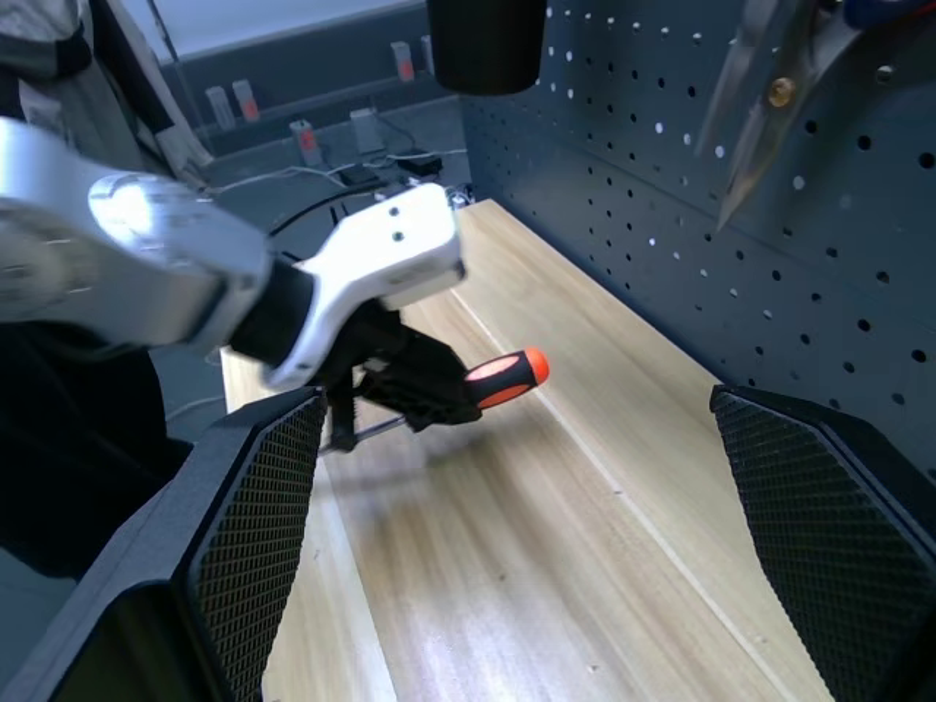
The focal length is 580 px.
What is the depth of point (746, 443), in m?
0.094
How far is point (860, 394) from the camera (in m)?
0.283
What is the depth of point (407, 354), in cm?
29.1
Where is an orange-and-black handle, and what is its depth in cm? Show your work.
Position in the image: (508, 376)
Edges: (469, 392), (547, 361)
Size in the image = sqrt((547 - 469)^2 + (392 - 361)^2) = 84 px
True size: about 4.9 cm
Distance = focal length * true size / size in the image = 580 * 4.9 / 84 = 33.8 cm
